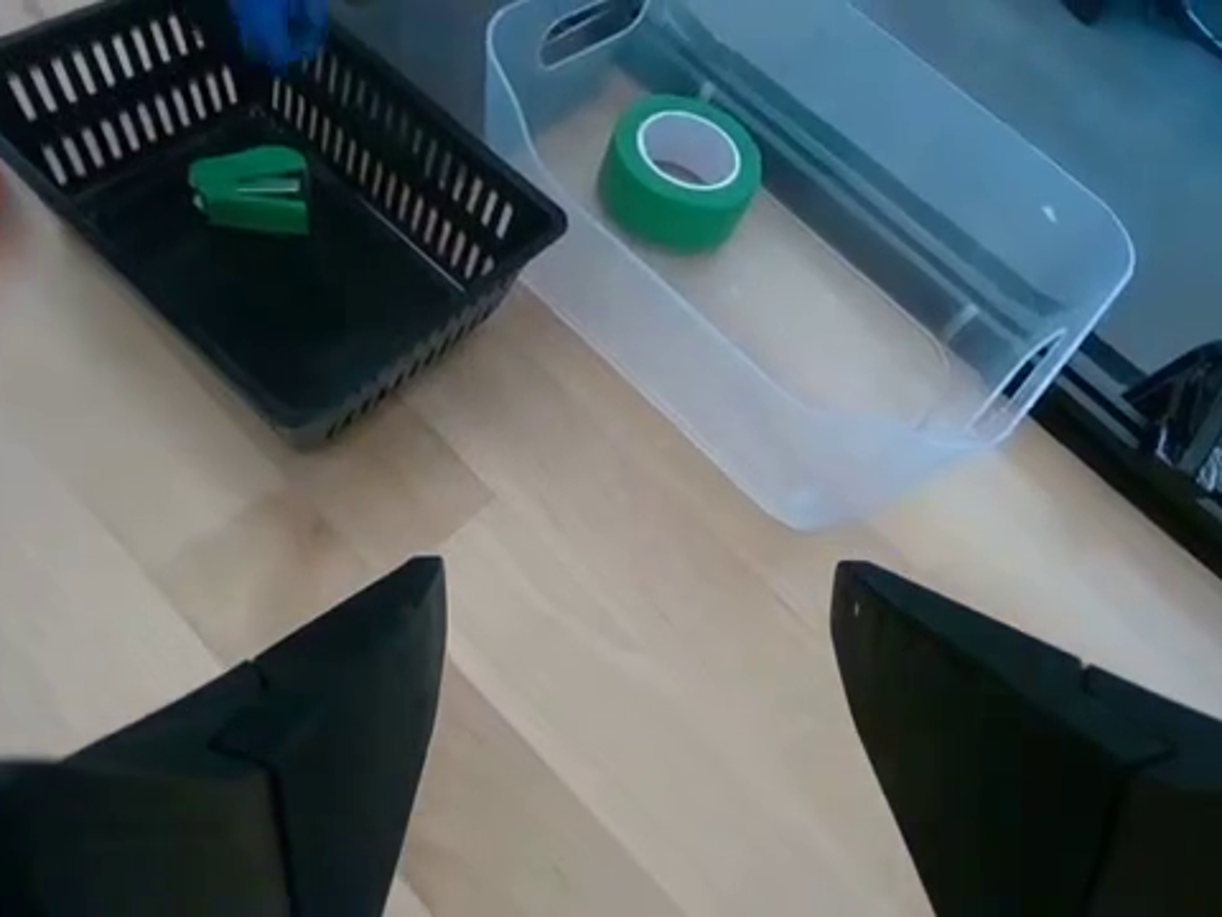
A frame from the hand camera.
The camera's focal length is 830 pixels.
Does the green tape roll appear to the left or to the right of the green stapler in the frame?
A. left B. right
B
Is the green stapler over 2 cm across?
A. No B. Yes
B
